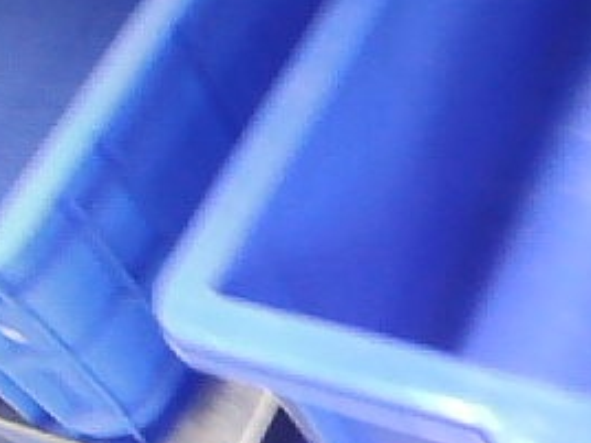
[request] i need the depth for the spot at 12,375
[reply] 19.1 inches
[request] Estimate depth: the spot at 409,377.
[reply] 11.6 inches
[request] Quick check: how far is the spot at 424,49 from the spot at 166,408?
[reply] 8.2 inches
[request] When you look at this picture and think about how far things are from the camera, which would you say is nearer, the spot at 38,210 or the spot at 492,60?
[reply] the spot at 38,210
[request] How far is the spot at 409,377 to the spot at 12,375?
[reply] 9.5 inches
